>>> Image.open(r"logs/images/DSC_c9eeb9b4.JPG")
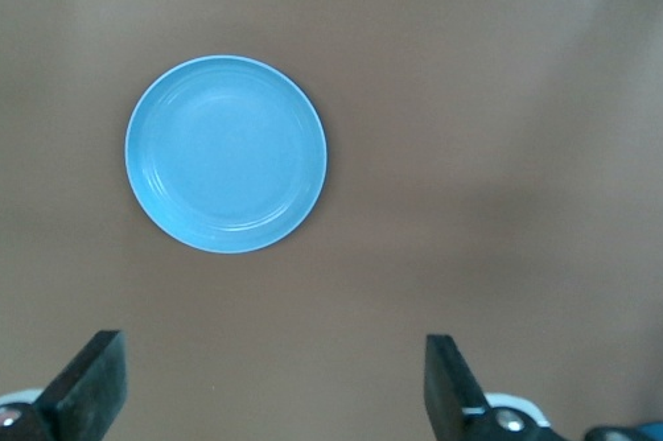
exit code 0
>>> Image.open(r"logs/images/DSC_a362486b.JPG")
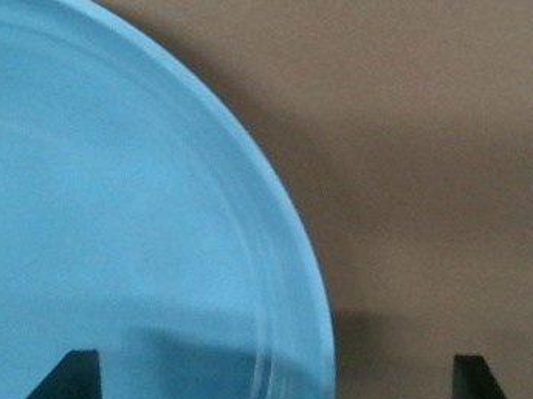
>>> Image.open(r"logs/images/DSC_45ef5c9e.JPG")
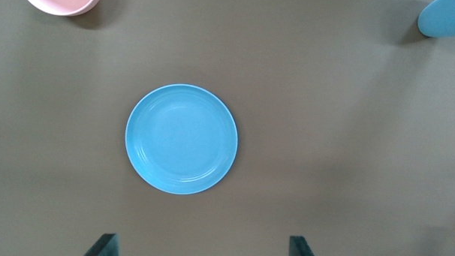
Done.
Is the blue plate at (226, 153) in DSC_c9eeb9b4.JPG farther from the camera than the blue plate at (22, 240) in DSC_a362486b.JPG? yep
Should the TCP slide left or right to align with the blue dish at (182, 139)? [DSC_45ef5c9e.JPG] left
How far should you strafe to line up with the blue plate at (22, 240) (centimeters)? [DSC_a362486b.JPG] 7.1 left
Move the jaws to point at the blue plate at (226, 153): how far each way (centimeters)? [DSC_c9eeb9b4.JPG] 7.5 left and 2.4 up
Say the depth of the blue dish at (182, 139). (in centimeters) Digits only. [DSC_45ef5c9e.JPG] 53.7
